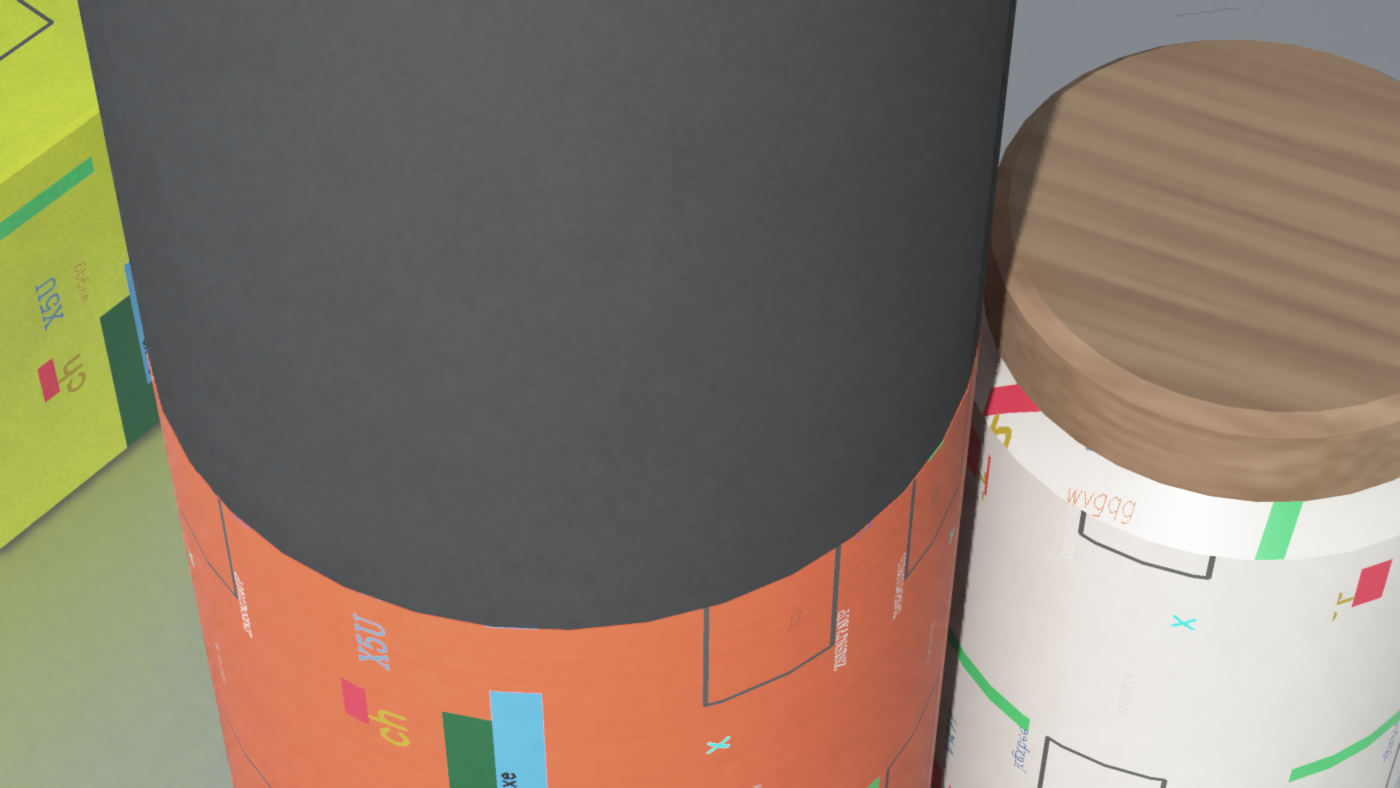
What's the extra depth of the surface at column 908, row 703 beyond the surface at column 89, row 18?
About 7.6 centimeters.

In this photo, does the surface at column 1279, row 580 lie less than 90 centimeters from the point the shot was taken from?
Yes.

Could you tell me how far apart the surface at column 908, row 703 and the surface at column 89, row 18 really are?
About 12.8 centimeters.

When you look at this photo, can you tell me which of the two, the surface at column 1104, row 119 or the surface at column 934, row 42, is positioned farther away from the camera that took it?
The surface at column 1104, row 119.

